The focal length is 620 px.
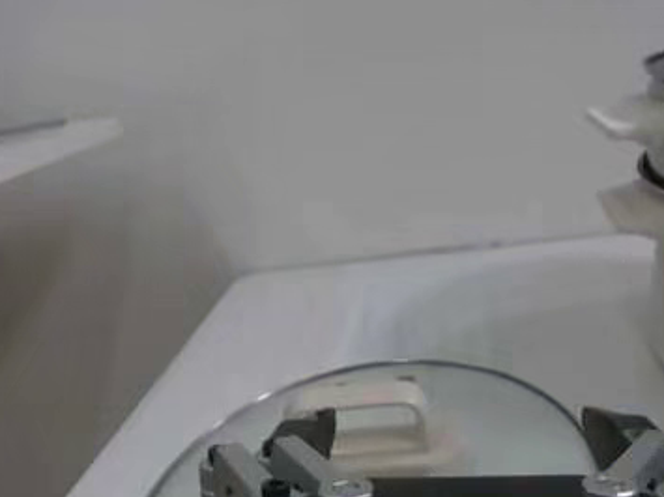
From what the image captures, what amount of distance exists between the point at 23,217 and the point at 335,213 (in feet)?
1.239

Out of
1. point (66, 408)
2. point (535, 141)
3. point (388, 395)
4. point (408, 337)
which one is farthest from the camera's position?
point (66, 408)

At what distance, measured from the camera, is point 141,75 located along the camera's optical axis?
0.723m

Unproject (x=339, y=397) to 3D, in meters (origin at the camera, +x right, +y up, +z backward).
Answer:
(0.005, -0.086, -0.357)

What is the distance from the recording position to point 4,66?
2.439ft

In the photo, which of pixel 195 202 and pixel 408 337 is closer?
pixel 408 337

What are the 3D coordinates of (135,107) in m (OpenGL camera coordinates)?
(-0.215, 0.157, -0.736)

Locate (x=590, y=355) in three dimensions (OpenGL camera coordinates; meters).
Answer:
(0.206, -0.086, -0.462)

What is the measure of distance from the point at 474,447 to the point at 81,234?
587 millimetres

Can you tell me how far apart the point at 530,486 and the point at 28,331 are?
0.830 meters

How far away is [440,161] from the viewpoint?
0.702 metres

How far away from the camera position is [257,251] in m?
0.776

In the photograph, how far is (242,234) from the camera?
77.1 centimetres

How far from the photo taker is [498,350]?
0.500 metres

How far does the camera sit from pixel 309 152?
723mm

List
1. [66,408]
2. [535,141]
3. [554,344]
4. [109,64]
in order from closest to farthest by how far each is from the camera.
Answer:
[554,344]
[535,141]
[109,64]
[66,408]

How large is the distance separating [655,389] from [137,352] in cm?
65.5

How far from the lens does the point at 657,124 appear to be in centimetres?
33.4

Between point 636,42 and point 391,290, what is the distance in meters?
0.375

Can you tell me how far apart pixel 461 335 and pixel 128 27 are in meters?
0.486

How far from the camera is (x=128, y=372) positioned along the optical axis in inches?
33.96

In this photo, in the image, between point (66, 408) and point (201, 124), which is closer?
point (201, 124)

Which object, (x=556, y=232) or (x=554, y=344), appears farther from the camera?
(x=556, y=232)
